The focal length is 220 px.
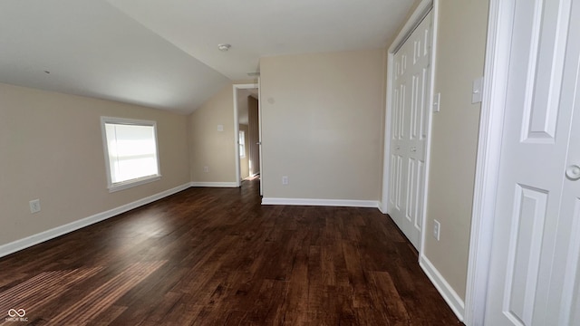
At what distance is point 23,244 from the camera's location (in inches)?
83.3

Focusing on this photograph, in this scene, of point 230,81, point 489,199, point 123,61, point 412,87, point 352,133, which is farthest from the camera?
point 230,81

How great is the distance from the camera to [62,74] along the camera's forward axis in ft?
7.24

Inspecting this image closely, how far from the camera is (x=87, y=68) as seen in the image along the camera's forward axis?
2.30 meters

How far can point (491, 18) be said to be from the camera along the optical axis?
1032mm

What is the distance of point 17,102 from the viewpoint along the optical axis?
2.08 meters

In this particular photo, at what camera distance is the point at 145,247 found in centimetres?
214

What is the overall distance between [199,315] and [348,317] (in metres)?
0.86

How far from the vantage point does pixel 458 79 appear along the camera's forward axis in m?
1.30

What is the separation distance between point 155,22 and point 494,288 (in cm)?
325

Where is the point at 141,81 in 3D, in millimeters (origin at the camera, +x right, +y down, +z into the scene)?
(-1958, -1072, 2947)

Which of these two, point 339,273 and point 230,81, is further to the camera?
point 230,81

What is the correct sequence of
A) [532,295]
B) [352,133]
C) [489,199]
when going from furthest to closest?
[352,133] → [489,199] → [532,295]

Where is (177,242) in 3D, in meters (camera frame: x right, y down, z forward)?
(-1.13, 0.80, 2.24)

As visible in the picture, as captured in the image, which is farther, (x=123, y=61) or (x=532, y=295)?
(x=123, y=61)

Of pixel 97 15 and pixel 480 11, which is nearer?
pixel 480 11

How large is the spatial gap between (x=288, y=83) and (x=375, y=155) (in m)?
1.61

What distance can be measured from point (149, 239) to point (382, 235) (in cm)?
242

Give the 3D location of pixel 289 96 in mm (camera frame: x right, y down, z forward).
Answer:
(-7, -965, 3230)

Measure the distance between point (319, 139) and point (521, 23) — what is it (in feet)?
7.82

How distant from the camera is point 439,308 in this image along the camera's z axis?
133 centimetres

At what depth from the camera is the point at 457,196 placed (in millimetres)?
1310

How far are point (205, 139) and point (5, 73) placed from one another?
289 centimetres
